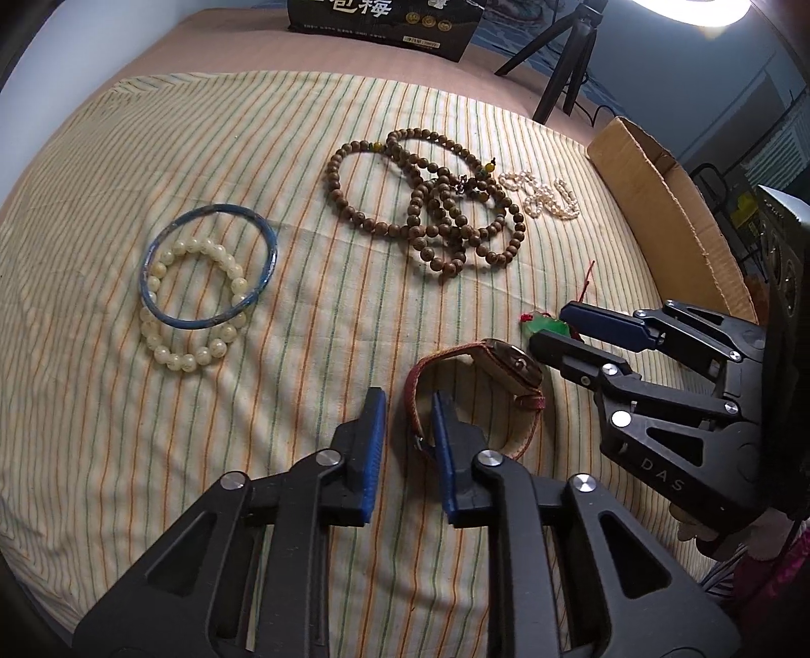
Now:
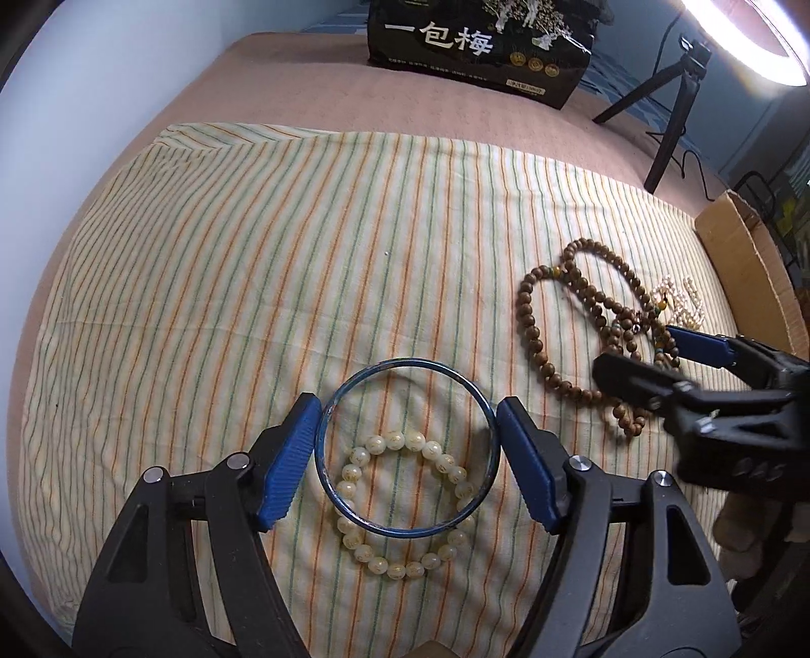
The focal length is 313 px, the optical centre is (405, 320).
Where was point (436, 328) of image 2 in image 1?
[253, 176]
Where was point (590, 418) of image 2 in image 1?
[388, 249]
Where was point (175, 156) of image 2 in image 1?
[121, 97]
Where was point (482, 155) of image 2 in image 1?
[344, 80]
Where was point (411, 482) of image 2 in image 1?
[202, 279]
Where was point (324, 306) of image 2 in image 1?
[182, 167]
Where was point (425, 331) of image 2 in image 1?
[245, 178]
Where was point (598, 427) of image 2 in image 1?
[397, 259]
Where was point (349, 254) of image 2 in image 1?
[210, 139]
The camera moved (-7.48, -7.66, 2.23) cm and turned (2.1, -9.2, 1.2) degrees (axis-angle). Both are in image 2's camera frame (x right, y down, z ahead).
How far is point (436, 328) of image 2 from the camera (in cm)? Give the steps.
Same point in image 1: (253, 176)
Lens distortion: too large to triangulate
Depth ~ 13.8 cm
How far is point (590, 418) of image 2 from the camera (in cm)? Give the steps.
Same point in image 1: (388, 249)
Lens distortion: too large to triangulate
Depth ~ 12.8 cm
